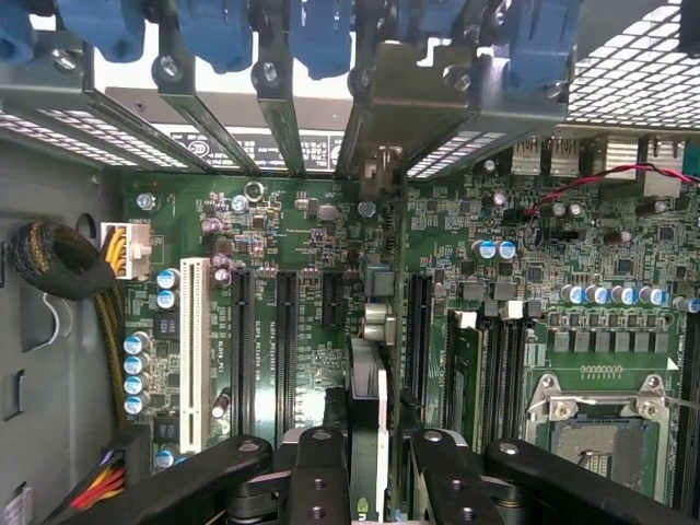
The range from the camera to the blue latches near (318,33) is 8 cm.
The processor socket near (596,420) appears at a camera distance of 21 cm.
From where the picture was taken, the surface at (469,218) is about 20 cm away.
